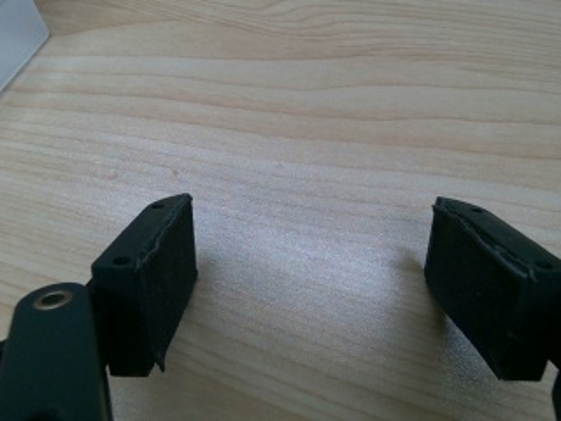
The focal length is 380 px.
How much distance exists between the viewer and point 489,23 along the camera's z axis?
0.159 meters

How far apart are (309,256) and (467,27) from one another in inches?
4.89

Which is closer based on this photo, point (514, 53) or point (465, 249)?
point (465, 249)

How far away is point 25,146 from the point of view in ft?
0.414

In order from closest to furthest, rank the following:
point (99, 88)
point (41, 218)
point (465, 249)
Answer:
point (465, 249) < point (41, 218) < point (99, 88)

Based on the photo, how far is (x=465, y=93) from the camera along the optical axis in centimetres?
14.0

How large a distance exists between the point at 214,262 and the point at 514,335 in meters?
0.073

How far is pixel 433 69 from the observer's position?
0.479 feet

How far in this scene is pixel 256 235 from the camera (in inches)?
4.39

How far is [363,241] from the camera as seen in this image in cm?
11.1

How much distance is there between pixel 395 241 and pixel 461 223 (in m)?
0.033

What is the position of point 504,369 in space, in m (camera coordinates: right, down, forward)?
(0.040, 0.028, 0.068)

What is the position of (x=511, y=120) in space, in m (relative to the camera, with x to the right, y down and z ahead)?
(0.082, -0.032, 0.134)

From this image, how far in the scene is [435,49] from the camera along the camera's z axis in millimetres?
151

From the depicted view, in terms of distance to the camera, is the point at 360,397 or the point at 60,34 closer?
the point at 360,397

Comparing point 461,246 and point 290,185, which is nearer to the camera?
point 461,246

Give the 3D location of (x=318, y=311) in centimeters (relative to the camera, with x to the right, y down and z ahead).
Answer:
(1.0, 2.7, 10.1)

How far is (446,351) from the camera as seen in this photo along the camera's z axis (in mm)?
97

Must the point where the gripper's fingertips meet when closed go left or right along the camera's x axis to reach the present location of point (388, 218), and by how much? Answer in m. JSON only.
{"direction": "right", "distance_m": 0.024}

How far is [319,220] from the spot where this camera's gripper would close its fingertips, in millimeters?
5

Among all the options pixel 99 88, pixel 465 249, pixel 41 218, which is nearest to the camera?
pixel 465 249

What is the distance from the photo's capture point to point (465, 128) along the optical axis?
0.132 m

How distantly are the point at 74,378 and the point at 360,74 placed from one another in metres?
0.133

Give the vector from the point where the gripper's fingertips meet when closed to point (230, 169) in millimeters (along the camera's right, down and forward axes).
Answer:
(-25, -20, 10)

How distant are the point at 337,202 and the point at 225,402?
63 millimetres

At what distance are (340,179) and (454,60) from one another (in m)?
0.074

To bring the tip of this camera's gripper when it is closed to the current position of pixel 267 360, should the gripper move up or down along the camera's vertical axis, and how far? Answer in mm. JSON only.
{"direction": "down", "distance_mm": 31}
